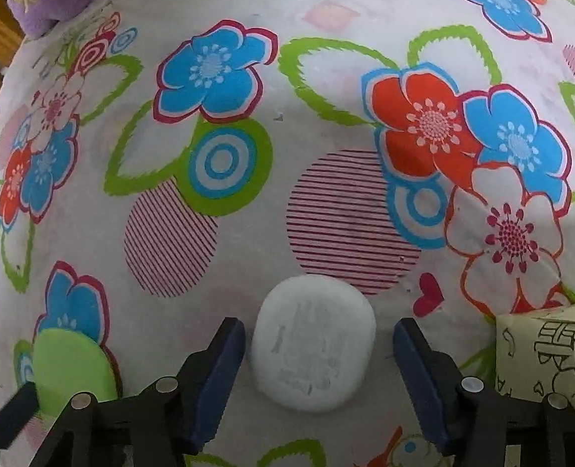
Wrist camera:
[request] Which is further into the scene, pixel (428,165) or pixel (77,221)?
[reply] pixel (77,221)
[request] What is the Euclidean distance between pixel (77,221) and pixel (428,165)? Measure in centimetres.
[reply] about 19.3 cm
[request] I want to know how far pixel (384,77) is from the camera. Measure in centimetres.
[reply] about 13.9 cm
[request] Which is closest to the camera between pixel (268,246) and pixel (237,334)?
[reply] pixel (237,334)
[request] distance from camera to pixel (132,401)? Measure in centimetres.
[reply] about 7.0 cm
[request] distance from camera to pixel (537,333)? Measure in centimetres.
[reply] about 7.4 cm
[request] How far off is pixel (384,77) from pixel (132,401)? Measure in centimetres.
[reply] about 17.4 cm
